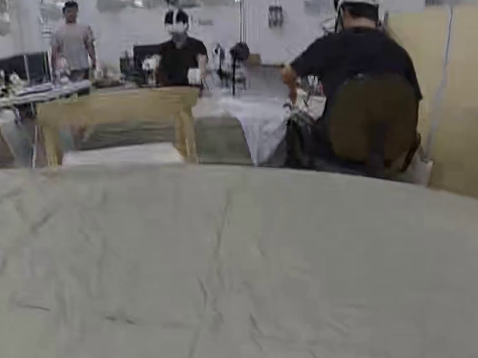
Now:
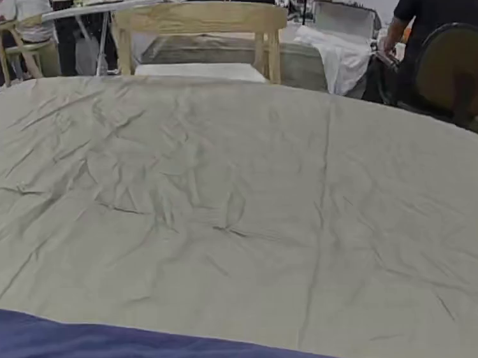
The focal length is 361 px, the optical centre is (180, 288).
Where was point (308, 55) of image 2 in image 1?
[228, 126]
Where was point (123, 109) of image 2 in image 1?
[43, 205]
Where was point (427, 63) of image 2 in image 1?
[337, 117]
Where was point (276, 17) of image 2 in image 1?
[186, 97]
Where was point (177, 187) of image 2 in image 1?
[80, 281]
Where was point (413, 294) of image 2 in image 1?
[288, 357]
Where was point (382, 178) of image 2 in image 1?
[272, 248]
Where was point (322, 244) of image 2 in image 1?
[202, 322]
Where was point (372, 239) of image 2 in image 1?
[253, 310]
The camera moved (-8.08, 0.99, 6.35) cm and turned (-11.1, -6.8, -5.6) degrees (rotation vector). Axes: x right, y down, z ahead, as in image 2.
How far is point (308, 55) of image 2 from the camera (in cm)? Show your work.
Same point in image 1: (228, 126)
Lens distortion: too large to triangulate
Depth by eye: about 153.3 cm
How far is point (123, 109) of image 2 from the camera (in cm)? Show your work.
Same point in image 1: (43, 205)
Lens distortion: too large to triangulate
Depth by eye: about 73.9 cm
